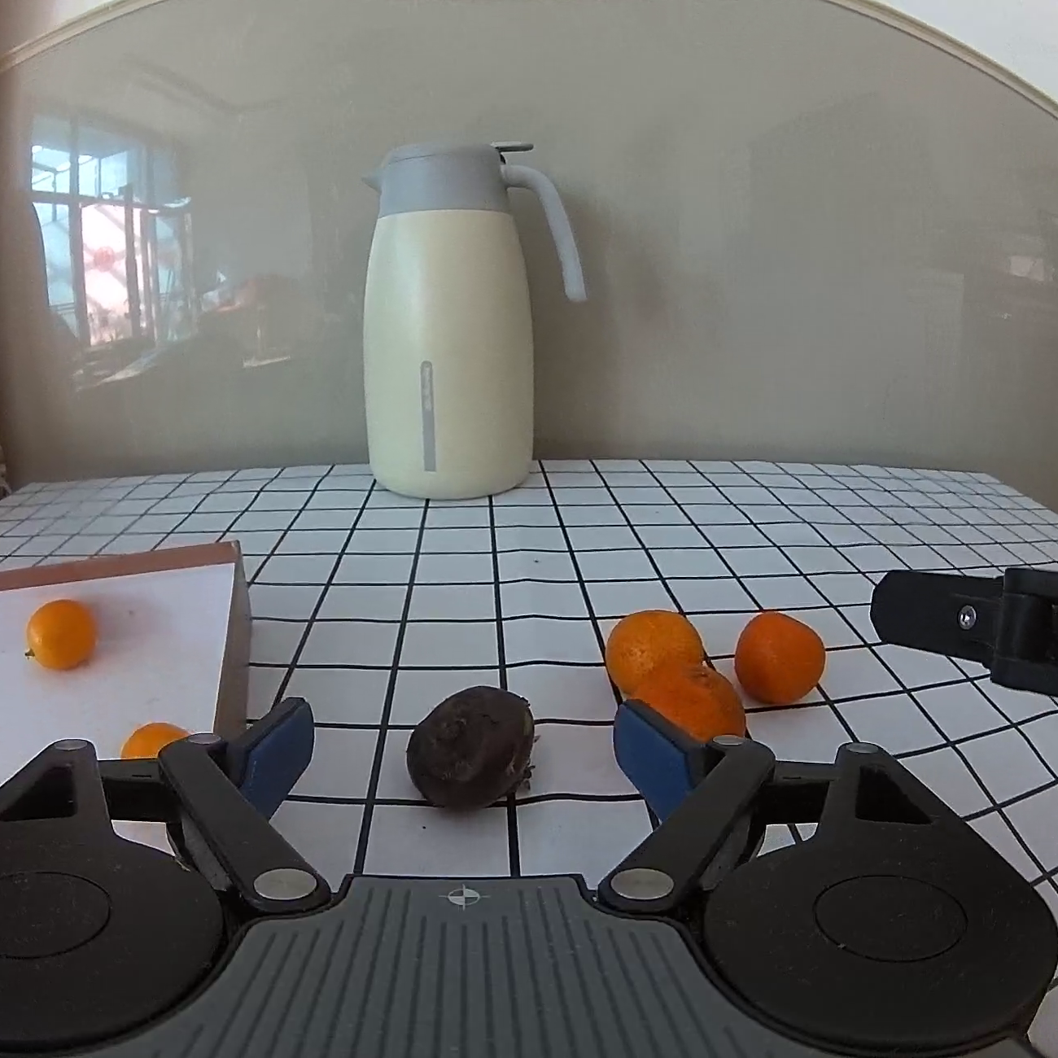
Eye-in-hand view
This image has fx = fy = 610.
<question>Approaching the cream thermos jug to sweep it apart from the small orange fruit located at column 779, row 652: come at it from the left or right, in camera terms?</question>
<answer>Right.</answer>
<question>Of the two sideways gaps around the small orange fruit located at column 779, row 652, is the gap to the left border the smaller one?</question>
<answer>No.</answer>
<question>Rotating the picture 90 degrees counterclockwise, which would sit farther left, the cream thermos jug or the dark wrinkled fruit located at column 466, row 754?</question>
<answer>The cream thermos jug.</answer>
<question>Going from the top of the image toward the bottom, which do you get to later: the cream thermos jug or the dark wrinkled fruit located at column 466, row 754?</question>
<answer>The dark wrinkled fruit.</answer>
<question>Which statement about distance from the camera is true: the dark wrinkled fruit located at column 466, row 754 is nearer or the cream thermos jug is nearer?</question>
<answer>The dark wrinkled fruit is nearer.</answer>
